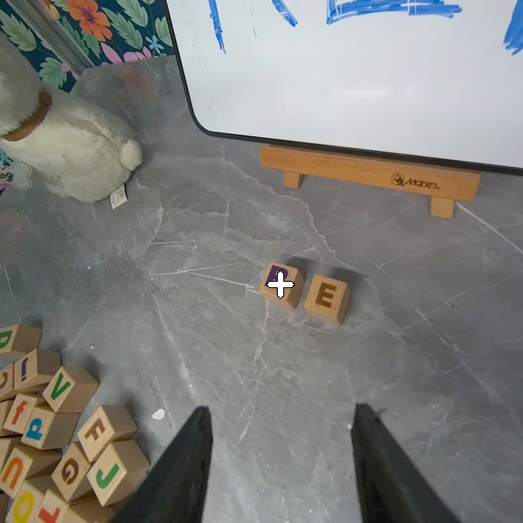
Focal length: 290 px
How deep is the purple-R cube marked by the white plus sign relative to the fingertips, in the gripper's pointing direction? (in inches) 6.3 inches.
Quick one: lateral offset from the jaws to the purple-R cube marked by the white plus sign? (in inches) Right: 0.2 inches.
